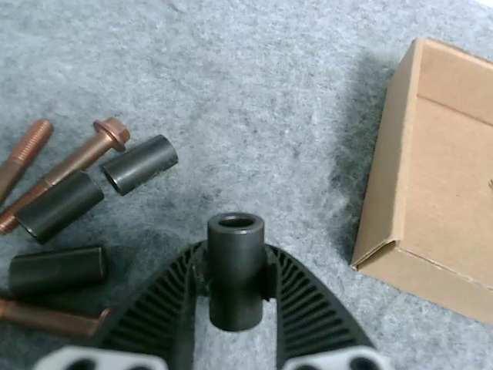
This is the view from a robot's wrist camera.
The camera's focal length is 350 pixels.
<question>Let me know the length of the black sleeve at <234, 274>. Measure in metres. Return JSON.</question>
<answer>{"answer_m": 0.040}</answer>
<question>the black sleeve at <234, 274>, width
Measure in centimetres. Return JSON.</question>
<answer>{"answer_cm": 1.9}</answer>
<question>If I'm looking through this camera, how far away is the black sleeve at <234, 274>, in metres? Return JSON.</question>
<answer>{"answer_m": 0.111}</answer>
